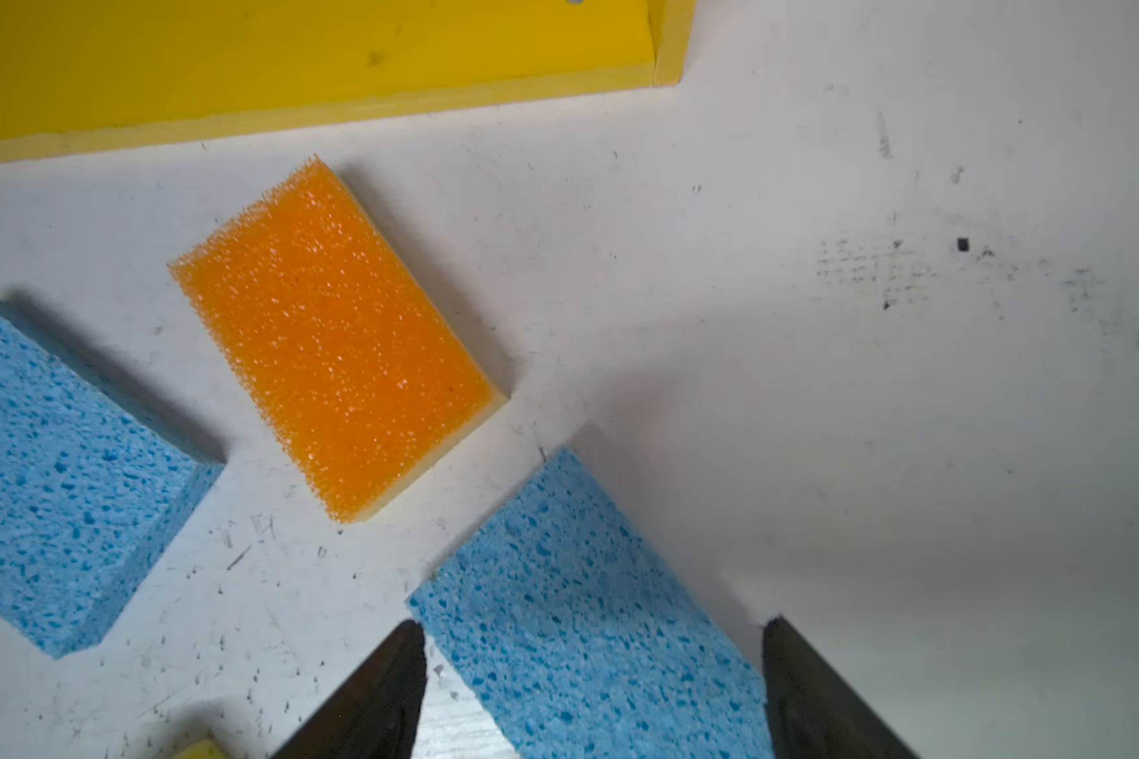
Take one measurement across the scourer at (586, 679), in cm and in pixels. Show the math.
Real size ≈ 7.5 cm
Edge pixels: (512, 742), (688, 594)
Size in pixels = √((688 − 512)² + (742 − 594)²) = 230 px
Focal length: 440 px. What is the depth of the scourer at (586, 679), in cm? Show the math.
Depth = focal length × real size ÷ size in pixels = 440 × 7.5 ÷ 230 = 14.3 cm
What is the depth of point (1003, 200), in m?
0.186
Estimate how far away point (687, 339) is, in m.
0.179
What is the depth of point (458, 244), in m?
0.187
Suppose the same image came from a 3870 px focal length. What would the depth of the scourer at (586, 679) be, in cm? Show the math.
Depth = focal length × real size ÷ size in pixels = 3870 × 7.5 ÷ 230 = 126.2 cm
